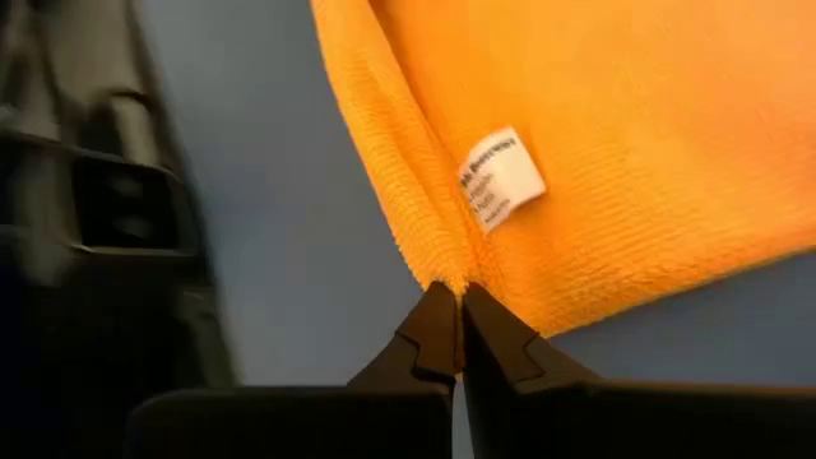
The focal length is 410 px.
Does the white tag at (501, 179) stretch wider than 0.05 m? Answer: No
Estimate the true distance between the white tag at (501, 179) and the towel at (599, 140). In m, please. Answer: 0.03
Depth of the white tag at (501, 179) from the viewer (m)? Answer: 0.12
